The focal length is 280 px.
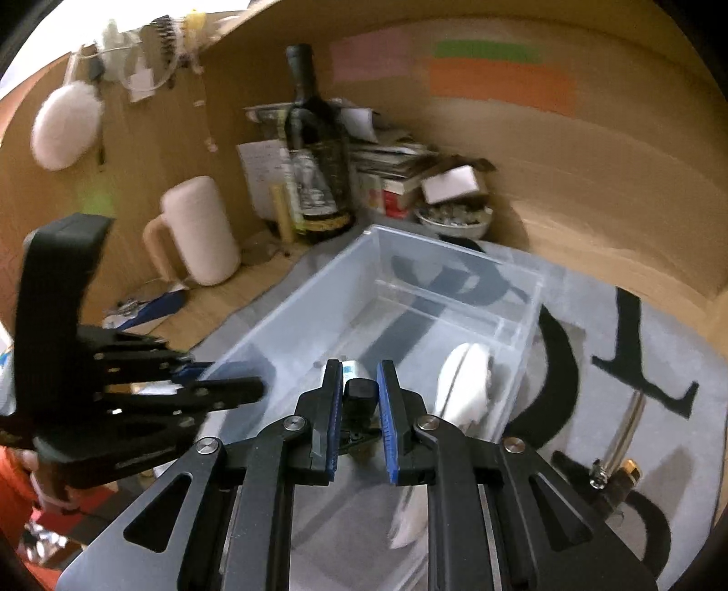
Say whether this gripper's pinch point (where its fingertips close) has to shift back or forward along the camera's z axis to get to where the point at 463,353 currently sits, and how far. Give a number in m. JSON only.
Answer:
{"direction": "forward", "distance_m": 0.057}

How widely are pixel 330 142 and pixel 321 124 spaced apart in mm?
25

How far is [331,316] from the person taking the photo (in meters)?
0.24

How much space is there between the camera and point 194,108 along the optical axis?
0.30 metres

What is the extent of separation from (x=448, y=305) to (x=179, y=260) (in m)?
0.40

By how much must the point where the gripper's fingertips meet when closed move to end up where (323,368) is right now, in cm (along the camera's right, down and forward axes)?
(-3.0, 2.1, 10.7)

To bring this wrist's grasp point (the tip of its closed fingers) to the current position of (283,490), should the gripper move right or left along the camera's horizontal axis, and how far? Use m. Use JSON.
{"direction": "left", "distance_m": 0.018}

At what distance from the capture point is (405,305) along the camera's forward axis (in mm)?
284

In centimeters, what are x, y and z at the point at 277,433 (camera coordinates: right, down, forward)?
(-2.3, 3.9, 7.4)

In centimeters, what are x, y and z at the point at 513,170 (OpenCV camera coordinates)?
(21.7, -18.2, 31.6)

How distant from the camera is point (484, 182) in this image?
354 millimetres

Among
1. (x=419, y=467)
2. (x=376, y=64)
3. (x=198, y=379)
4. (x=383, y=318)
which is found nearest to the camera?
(x=419, y=467)

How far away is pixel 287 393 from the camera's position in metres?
0.22

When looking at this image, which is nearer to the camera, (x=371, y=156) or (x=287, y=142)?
(x=287, y=142)

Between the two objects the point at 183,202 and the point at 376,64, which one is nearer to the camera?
the point at 183,202

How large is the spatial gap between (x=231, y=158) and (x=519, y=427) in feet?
1.69

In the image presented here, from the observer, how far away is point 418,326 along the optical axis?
0.861 feet

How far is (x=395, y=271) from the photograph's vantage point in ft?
0.91

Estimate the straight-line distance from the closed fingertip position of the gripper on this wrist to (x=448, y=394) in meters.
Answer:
0.07

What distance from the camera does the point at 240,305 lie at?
340 mm

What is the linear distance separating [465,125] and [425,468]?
0.41 meters

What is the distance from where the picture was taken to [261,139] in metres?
0.41

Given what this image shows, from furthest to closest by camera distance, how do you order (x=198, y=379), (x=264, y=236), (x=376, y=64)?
(x=264, y=236) > (x=376, y=64) > (x=198, y=379)

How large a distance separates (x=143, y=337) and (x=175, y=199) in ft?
0.72

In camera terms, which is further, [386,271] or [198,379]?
[386,271]

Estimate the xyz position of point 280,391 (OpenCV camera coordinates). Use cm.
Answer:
(-6.3, 7.4, 22.0)

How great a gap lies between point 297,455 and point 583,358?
268 mm
